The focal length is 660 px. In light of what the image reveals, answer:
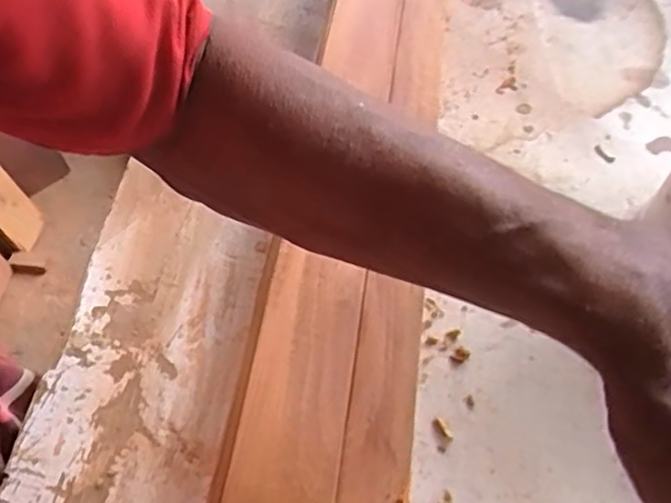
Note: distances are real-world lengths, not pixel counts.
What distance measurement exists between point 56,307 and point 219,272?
3.605 feet

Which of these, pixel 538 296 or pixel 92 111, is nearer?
pixel 538 296

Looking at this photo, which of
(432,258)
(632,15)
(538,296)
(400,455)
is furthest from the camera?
(632,15)

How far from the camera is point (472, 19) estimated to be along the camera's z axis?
0.624 meters

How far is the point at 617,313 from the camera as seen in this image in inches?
8.67

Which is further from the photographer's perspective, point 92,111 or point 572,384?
point 572,384

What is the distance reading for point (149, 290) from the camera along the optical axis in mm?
462

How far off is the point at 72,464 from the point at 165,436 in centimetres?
5.8

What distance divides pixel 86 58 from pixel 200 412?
0.243 m

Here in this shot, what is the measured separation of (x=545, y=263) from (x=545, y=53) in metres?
0.428

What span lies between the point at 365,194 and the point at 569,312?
0.281ft

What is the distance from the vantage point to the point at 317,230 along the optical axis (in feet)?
0.945

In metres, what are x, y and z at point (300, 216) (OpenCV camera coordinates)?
(-0.015, -0.015, 0.284)

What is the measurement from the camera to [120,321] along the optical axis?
448mm

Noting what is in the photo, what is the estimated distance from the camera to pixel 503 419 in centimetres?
42.2

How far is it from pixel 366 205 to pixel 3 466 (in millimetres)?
291

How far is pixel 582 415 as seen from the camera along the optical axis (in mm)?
426

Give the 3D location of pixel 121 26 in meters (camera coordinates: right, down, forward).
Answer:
(-0.085, -0.090, 0.254)

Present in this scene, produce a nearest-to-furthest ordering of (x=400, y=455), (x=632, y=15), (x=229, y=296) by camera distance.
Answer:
(x=400, y=455), (x=229, y=296), (x=632, y=15)

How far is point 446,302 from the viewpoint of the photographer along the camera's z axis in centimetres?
46.1

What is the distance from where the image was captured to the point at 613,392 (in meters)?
0.225

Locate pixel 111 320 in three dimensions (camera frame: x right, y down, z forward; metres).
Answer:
(-0.155, 0.048, 0.448)
